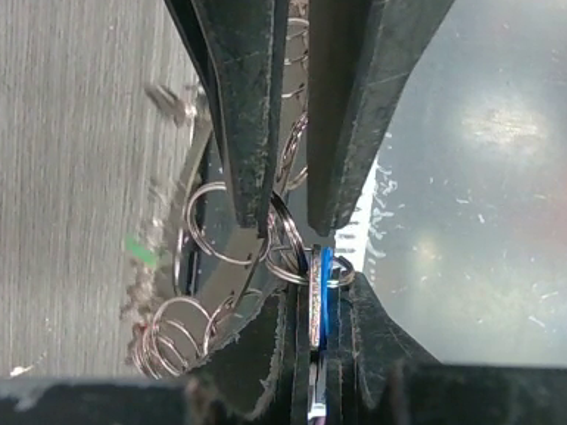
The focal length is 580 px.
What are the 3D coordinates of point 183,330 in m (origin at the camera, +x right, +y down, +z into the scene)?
(-0.071, 0.085, 0.425)

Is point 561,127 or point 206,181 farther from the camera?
point 561,127

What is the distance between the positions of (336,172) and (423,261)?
380 mm

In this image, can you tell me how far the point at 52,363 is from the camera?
41.2 centimetres

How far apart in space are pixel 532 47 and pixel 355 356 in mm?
447

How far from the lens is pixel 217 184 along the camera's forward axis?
41.3 cm

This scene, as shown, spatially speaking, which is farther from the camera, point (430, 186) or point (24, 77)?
point (430, 186)

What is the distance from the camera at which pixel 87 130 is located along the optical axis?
1.268 ft

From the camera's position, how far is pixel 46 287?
401mm

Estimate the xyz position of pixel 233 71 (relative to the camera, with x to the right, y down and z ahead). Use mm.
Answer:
(-7, -21, 87)

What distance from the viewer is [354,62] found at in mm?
91

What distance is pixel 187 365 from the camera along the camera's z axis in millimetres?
436

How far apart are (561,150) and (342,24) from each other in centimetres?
45.1

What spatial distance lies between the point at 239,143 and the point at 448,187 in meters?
0.390

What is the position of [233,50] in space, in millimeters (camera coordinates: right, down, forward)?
(-7, -23, 84)

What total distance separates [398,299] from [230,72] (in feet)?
1.333

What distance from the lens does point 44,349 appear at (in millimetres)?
409

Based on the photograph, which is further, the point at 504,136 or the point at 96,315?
the point at 504,136

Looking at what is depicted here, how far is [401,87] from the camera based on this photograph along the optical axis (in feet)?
0.307

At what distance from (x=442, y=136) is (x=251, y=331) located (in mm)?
386

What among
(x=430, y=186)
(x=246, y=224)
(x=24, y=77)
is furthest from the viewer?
(x=430, y=186)

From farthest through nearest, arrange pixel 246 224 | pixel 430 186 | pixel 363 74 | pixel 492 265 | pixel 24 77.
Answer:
pixel 492 265 → pixel 430 186 → pixel 24 77 → pixel 246 224 → pixel 363 74

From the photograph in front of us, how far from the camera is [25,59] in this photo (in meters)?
0.369
